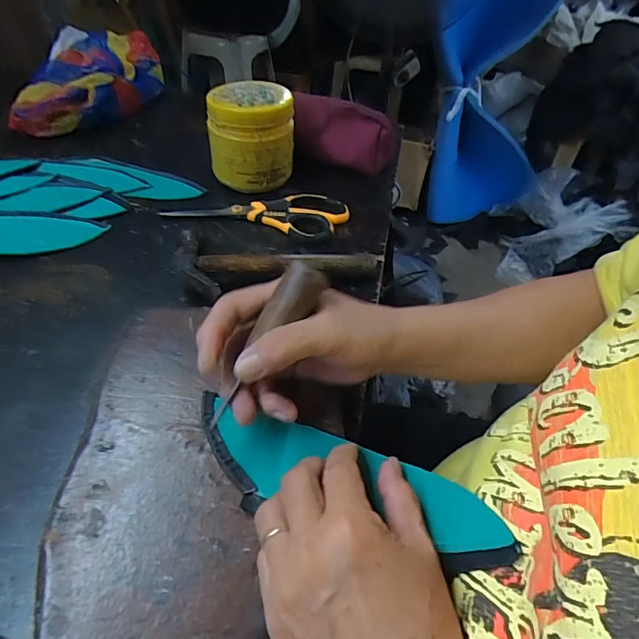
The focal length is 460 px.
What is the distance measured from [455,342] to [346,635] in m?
0.191

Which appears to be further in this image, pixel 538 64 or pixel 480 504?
pixel 538 64

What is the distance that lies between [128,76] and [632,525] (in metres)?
0.765

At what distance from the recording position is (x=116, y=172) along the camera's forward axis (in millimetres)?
564

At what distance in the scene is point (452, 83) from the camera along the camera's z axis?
1.591 m

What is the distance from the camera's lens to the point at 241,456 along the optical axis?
29.4 centimetres

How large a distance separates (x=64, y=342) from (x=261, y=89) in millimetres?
345

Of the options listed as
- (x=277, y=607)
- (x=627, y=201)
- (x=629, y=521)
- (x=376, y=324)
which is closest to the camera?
(x=629, y=521)

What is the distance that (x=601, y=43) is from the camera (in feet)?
4.466

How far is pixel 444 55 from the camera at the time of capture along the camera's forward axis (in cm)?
144.1

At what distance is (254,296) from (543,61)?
1.699 meters

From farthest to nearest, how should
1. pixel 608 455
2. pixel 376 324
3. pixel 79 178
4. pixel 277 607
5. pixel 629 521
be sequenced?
pixel 79 178, pixel 376 324, pixel 277 607, pixel 608 455, pixel 629 521

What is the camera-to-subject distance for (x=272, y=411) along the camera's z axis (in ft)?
0.950

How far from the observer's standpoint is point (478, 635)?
0.205m

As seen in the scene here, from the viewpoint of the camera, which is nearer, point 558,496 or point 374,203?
point 558,496

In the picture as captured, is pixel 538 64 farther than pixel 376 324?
Yes

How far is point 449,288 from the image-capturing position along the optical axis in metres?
1.554

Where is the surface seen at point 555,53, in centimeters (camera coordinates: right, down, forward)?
(78.1, -88.1, 152.4)

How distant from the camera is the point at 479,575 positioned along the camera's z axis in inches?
8.96

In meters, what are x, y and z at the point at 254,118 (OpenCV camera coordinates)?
(-0.069, -0.212, 0.487)

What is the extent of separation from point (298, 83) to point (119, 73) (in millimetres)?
1576

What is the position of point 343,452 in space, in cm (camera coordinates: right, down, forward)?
(1.4, 7.7, 26.8)

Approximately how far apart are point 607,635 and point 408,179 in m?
1.598
